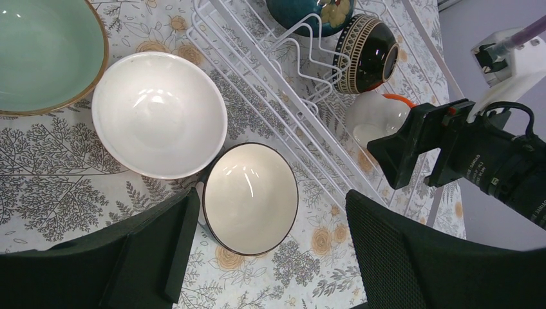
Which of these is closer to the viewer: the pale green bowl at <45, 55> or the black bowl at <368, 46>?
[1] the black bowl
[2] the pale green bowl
[2]
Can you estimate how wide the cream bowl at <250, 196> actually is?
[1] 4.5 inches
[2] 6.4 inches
[1]
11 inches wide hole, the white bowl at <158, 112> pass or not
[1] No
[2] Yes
[2]
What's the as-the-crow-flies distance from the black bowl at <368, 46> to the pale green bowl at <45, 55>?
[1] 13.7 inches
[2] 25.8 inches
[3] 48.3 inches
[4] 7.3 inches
[1]
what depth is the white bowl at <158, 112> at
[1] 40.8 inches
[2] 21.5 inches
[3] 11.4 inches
[3]
